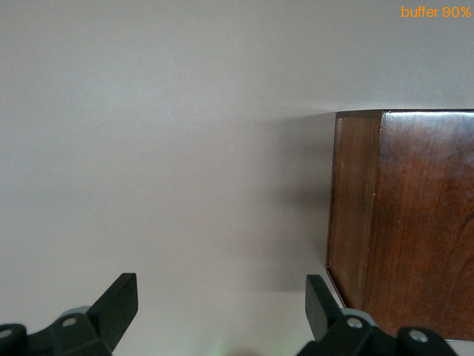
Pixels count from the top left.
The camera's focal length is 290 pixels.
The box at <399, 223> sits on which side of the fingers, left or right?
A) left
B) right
B
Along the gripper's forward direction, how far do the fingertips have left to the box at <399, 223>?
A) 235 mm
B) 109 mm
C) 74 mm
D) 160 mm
A
